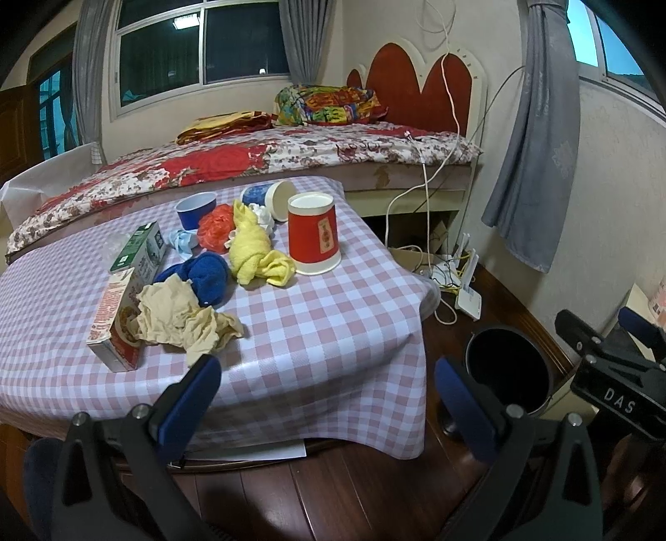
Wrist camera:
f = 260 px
From the image, the width of the red paper cup is estimated at 5.8 cm.
Between the bed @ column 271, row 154 and the red wad, the more distant from the lens is the bed.
From the camera's viewpoint, the closer of the red carton @ column 115, row 318 and the blue rag @ column 206, row 276 is the red carton.
The z-distance from the camera to the green carton @ column 142, row 251 is 28.0 cm.
The longest side of the red paper cup is approximately 9.9 cm.
Weighing the beige crumpled paper against the yellow rag @ column 254, row 251 for camera distance, the nearer is the beige crumpled paper.
The actual distance between the green carton @ column 142, row 251 and the yellow rag @ column 254, row 251 is close to 17.1 cm.
